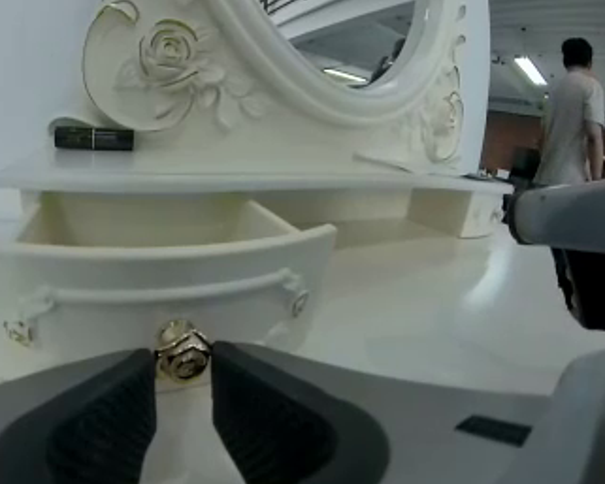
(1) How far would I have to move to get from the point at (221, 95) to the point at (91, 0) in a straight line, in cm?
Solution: approximately 16.9 cm
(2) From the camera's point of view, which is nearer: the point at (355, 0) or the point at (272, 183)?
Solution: the point at (272, 183)
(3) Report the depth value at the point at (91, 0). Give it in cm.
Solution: approximately 16.2 cm
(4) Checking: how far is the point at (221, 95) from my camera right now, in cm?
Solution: approximately 26.1 cm
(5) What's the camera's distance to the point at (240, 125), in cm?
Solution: approximately 28.9 cm
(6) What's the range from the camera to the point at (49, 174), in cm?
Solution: approximately 10.8 cm
